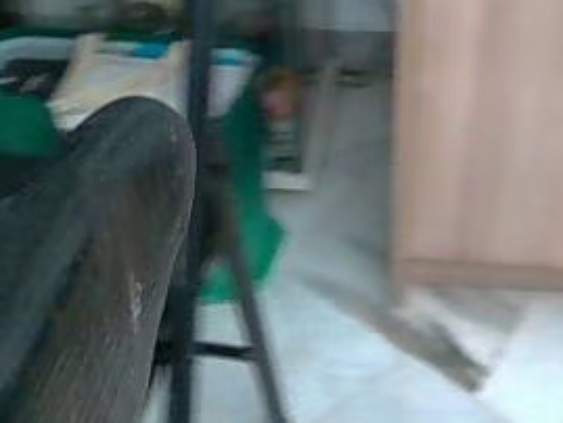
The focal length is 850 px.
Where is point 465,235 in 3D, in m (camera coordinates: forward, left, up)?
(0.999, -0.221, -0.029)

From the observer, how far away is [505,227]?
0.98m

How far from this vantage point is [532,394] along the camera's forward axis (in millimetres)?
964

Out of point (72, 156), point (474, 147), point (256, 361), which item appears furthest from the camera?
point (474, 147)

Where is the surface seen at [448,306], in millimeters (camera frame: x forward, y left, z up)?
(1062, -212, -119)

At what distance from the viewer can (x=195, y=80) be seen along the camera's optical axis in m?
0.51

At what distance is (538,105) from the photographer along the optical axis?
0.88 metres

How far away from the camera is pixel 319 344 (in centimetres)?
102.0

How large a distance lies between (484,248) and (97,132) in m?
0.96

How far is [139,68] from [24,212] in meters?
0.98

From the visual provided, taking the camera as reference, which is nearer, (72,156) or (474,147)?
(72,156)

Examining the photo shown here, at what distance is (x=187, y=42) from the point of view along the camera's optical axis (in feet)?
1.69

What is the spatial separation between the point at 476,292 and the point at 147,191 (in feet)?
3.39

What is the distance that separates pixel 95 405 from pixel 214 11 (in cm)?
46.7

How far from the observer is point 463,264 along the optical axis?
1.03 metres

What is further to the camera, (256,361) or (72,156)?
(256,361)

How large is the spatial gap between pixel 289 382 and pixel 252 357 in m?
0.18

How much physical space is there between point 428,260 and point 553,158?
0.671 feet

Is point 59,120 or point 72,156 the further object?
point 59,120

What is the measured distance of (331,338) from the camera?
1.02m

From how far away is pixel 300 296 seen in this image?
1.08 meters

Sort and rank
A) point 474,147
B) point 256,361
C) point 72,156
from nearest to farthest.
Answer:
1. point 72,156
2. point 256,361
3. point 474,147

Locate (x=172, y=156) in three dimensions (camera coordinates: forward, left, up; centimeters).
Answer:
(9.5, 1.2, 0.6)
